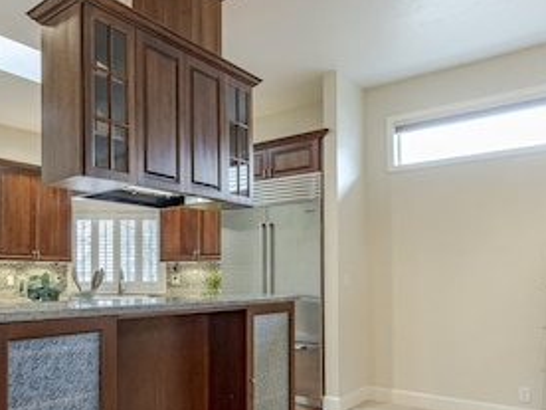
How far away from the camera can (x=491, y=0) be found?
417 centimetres

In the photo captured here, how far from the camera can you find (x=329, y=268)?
4882 millimetres

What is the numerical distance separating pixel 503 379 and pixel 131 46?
157 inches

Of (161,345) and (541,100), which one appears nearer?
(161,345)

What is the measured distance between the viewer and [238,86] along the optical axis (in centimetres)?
369

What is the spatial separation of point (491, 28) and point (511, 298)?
2.08 m

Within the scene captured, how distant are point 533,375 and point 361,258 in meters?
1.60

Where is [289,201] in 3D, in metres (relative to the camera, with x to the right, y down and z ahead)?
(0.10, -0.01, 5.15)

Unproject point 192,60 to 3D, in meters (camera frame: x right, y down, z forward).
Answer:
(-0.50, -0.84, 3.20)

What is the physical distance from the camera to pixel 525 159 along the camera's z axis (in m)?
4.92

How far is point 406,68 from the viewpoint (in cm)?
523

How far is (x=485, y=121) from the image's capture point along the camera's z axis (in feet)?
16.9

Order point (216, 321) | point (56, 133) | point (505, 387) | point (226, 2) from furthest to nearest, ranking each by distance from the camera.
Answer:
point (505, 387) → point (226, 2) → point (216, 321) → point (56, 133)

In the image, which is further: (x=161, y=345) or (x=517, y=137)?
(x=517, y=137)

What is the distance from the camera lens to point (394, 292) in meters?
5.31

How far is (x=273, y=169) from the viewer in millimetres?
5311

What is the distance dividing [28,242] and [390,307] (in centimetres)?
377

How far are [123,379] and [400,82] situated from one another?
404cm

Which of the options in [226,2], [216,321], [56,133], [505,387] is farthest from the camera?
[505,387]

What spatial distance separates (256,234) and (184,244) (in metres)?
1.31

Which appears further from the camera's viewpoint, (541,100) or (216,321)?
(541,100)

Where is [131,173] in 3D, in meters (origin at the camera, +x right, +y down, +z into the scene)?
(-0.74, -0.16, 2.68)

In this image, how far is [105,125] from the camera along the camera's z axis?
2.59m
